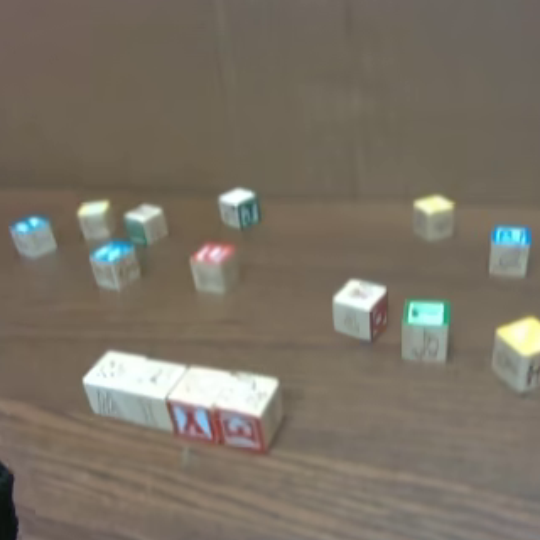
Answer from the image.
Give me the direct distance from the blue-topped cube at pixel column 115, row 265 to the whitish cube at pixel column 529, row 345. Give it in cm. Tell me briefly.

Roughly 34.2 cm.

What gripper opening do I need for the blue-topped cube at pixel column 115, row 265 (cm)? Tell me briefly.

4.0 cm, roughly.

width of the pale cube at pixel column 360, row 301 (cm)? Tell me briefly.

About 3.9 cm, judging by the image.

please estimate depth for the pale cube at pixel column 360, row 301
Give it in cm. Tell me briefly.

The depth is 38.8 cm.

